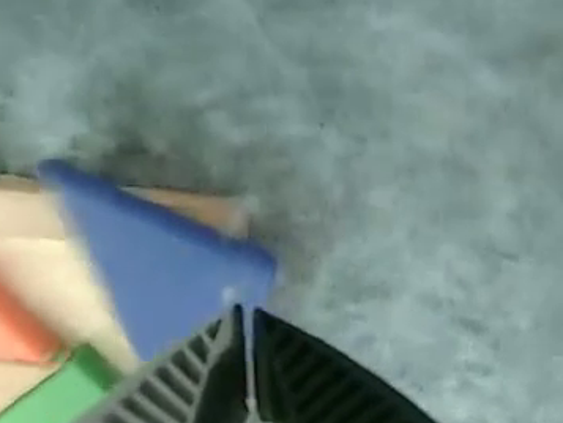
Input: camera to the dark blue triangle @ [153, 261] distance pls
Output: 137 mm.
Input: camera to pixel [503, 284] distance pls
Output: 153 mm.
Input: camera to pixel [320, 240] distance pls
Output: 151 mm.
